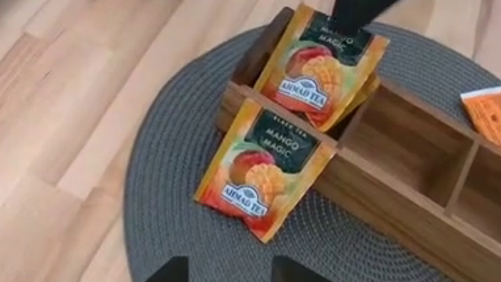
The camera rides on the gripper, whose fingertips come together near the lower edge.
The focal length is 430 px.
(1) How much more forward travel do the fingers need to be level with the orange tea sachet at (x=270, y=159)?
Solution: roughly 17.4 cm
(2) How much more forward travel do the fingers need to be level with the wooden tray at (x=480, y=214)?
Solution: roughly 19.1 cm
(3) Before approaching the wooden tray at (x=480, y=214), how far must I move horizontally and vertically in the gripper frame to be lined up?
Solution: right 19.9 cm, then down 5.6 cm
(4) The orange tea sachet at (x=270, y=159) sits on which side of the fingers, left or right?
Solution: right
